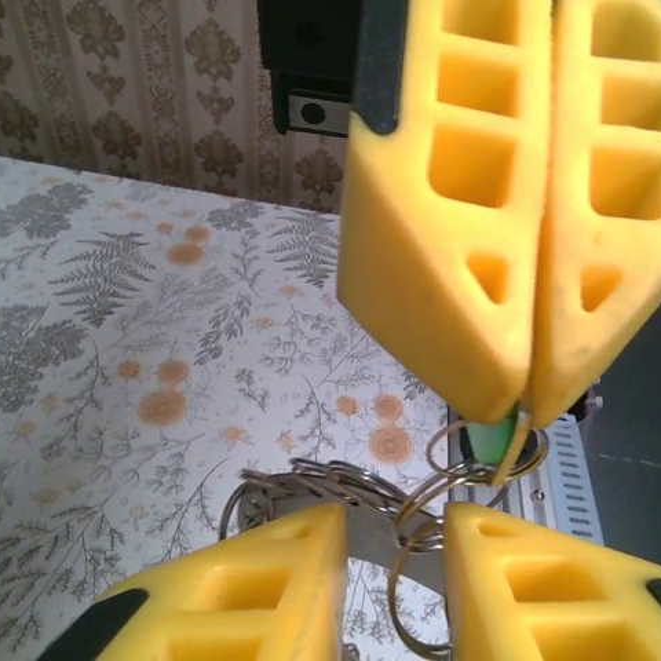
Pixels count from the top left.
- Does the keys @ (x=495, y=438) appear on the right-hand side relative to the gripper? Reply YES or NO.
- YES
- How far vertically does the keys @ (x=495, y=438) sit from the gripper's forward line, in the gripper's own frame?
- up by 1.0 inches
